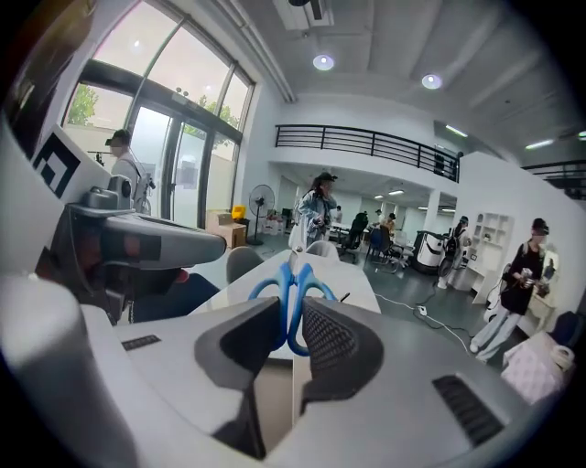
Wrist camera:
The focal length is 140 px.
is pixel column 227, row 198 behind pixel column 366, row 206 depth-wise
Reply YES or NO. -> NO
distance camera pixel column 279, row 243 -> 3.58m
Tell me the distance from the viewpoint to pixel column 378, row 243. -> 2.85m
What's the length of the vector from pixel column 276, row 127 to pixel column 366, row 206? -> 5.44m
